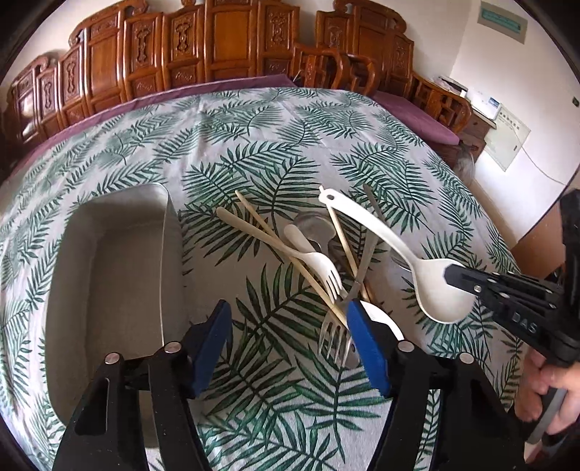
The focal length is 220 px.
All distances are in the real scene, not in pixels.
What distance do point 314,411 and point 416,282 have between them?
0.135m

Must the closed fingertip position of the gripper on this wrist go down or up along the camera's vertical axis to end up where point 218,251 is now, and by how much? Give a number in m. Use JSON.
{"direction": "up", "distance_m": 0.030}

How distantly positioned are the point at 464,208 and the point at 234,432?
1.464ft

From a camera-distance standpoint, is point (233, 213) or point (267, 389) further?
point (233, 213)

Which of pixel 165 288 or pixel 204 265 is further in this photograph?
pixel 204 265

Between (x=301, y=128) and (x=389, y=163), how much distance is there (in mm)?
165

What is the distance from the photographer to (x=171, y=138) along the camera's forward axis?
1.016ft

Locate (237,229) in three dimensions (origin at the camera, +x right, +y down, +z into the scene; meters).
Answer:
(-0.052, -0.017, 0.220)

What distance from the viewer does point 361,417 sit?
0.132 metres

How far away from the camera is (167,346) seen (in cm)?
7.4

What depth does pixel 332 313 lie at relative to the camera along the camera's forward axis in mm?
182

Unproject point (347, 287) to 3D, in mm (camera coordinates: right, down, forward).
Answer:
(53, 37, 197)

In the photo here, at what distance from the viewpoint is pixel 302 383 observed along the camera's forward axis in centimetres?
14.7

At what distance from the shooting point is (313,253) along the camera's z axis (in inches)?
7.68

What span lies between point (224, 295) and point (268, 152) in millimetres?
216

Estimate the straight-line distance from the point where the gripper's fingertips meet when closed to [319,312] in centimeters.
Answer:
6.1

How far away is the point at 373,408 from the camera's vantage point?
0.137m

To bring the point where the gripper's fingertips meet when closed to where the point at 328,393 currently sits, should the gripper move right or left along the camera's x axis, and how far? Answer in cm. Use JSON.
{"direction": "right", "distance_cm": 3.0}

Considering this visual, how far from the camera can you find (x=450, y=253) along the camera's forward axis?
23.8cm

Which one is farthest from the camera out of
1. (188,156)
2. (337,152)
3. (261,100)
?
(261,100)

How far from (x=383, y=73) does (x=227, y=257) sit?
4.908ft

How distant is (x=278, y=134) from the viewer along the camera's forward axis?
0.336m

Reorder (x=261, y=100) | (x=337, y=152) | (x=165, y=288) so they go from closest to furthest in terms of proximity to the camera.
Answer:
(x=165, y=288) → (x=337, y=152) → (x=261, y=100)

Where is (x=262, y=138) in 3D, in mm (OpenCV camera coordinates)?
(-43, -170, 322)

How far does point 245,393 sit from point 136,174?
0.307 metres

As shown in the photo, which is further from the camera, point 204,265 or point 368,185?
point 368,185

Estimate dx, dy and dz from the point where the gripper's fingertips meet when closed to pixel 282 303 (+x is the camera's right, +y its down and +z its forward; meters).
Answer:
(-0.006, 0.013, 0.052)
